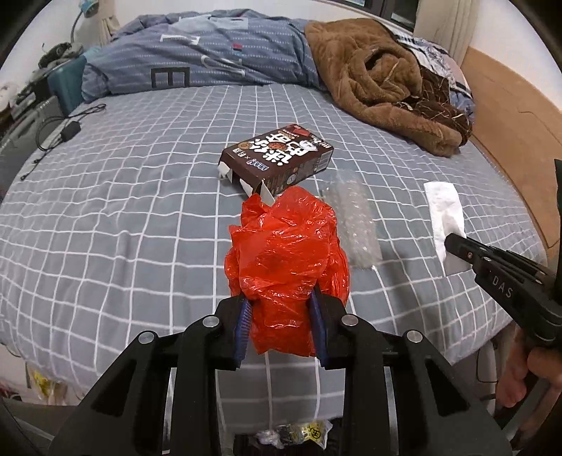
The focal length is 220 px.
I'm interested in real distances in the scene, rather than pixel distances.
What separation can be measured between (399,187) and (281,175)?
0.820 ft

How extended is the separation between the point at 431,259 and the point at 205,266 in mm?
326

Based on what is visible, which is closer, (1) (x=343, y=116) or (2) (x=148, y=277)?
(2) (x=148, y=277)

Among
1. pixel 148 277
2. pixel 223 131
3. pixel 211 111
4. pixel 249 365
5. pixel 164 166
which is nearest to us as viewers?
pixel 249 365

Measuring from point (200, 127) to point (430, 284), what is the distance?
20.27 inches

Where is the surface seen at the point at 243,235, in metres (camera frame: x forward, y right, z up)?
(0.099, -0.017, -0.003)

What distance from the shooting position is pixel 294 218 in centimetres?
10.7

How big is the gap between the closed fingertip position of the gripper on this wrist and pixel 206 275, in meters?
0.123

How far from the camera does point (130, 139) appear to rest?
1.188 ft

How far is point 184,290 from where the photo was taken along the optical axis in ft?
0.676

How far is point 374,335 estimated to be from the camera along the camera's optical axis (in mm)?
62

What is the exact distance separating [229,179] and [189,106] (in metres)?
0.377

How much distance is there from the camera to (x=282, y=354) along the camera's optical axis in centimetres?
18.1

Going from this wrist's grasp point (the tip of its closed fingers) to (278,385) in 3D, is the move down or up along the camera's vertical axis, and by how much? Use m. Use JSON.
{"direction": "down", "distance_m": 0.111}

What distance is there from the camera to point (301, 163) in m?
0.284

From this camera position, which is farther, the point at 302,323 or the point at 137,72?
the point at 137,72

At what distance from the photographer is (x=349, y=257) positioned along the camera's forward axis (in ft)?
0.747

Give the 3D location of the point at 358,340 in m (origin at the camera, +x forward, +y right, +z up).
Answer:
(0.061, 0.026, -0.036)

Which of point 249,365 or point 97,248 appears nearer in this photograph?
point 249,365

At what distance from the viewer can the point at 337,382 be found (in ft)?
0.563

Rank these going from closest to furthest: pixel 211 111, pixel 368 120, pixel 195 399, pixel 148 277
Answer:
pixel 195 399, pixel 148 277, pixel 211 111, pixel 368 120

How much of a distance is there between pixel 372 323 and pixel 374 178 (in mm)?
265

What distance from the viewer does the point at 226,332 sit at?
0.229ft

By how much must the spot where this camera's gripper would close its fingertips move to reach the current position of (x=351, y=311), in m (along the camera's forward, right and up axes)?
(0.082, 0.078, -0.053)

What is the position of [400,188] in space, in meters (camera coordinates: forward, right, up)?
(0.365, 0.234, 0.082)

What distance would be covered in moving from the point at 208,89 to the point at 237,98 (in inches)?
5.34

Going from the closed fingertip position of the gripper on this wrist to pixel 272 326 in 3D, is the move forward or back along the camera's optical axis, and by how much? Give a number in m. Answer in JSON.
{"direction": "back", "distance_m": 0.041}
